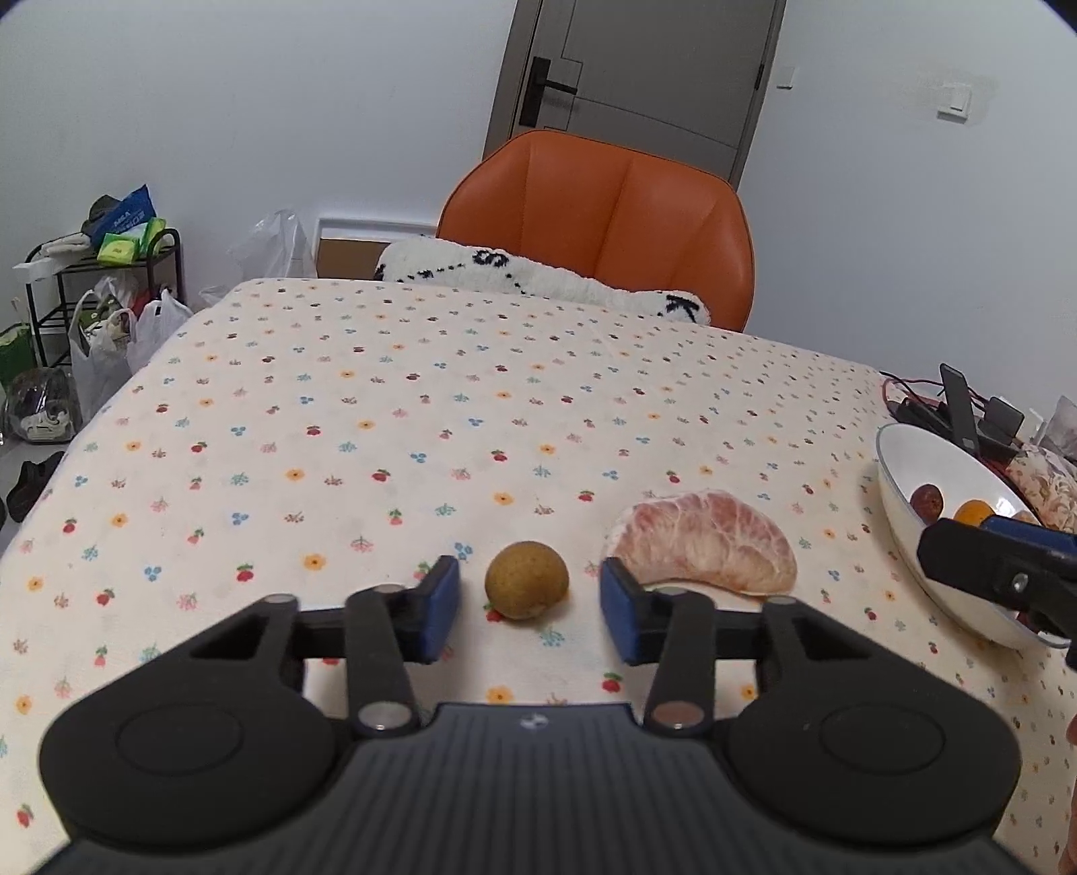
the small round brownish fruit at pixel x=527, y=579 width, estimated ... 2.8 cm
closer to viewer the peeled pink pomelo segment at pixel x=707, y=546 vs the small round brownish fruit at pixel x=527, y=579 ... The small round brownish fruit
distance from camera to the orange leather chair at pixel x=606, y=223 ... 73.9 cm
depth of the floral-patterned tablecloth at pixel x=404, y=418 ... 24.6 cm
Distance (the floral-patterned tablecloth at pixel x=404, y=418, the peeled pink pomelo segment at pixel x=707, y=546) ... 15.5 cm
